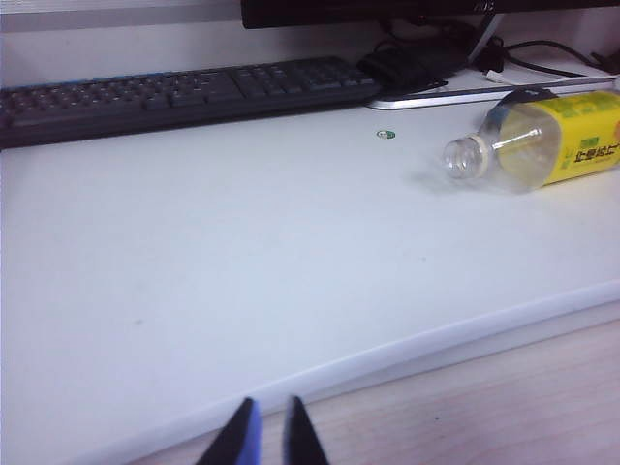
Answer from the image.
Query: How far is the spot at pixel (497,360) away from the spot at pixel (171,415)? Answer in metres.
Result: approximately 0.198 metres
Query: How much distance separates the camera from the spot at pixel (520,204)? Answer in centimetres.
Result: approximately 32.7 centimetres
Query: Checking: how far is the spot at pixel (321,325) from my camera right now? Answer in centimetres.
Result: approximately 22.8 centimetres
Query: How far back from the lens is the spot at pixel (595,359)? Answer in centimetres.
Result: approximately 28.1 centimetres
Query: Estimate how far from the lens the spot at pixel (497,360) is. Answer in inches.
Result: approximately 11.0 inches
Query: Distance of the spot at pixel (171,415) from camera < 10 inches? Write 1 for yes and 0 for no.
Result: 1
